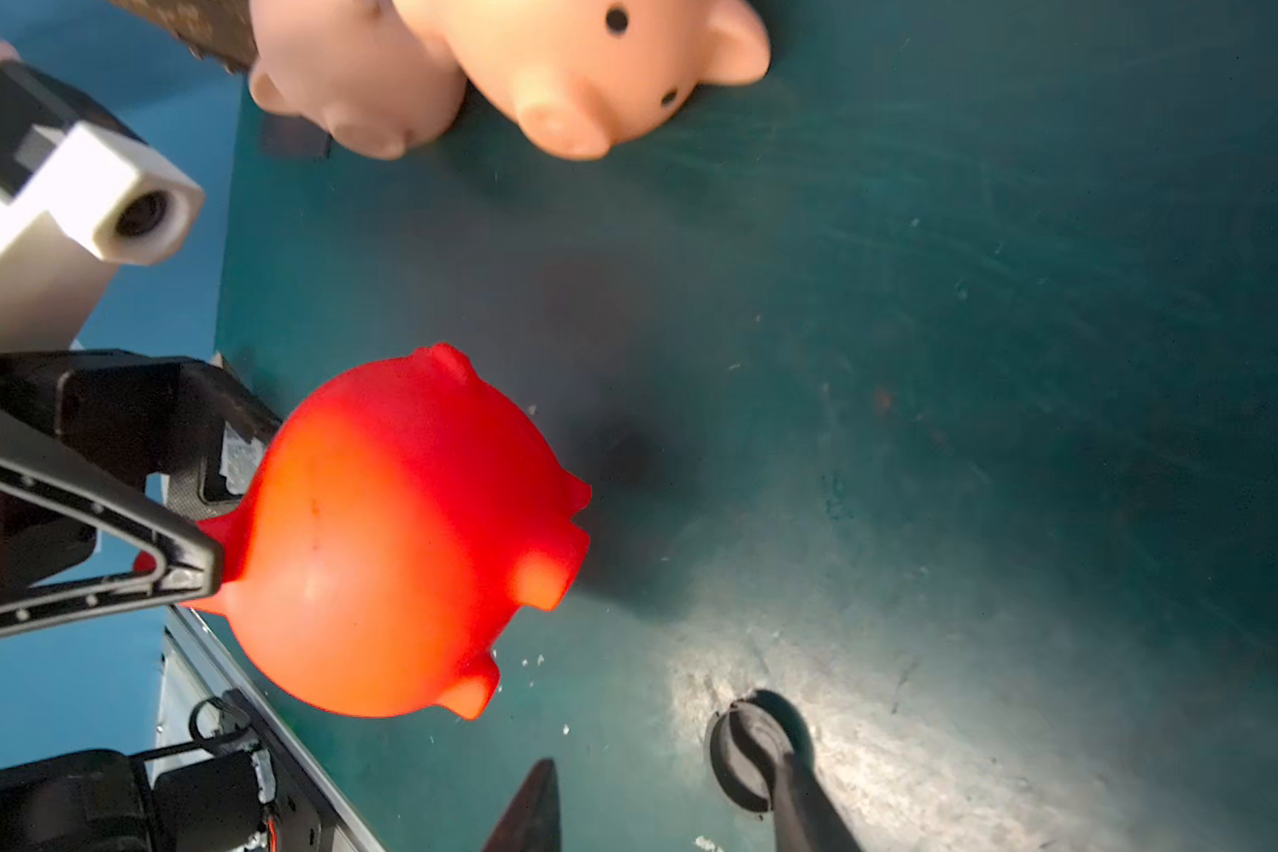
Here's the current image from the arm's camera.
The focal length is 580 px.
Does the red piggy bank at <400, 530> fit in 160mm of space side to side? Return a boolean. True
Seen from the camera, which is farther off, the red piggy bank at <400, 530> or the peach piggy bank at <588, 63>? The peach piggy bank.
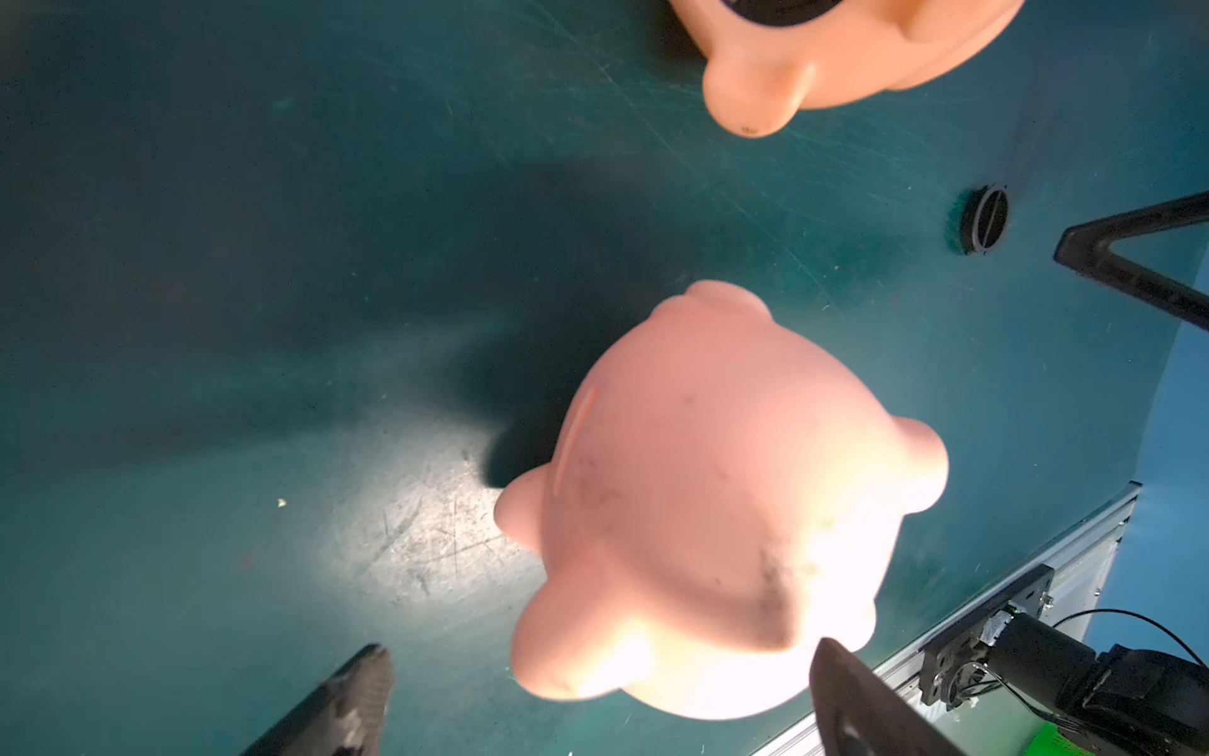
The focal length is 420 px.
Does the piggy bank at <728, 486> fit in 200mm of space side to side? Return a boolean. True
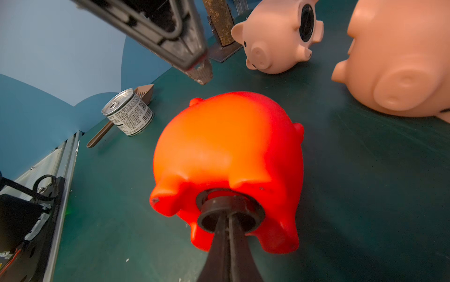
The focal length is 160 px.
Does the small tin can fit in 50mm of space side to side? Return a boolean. False
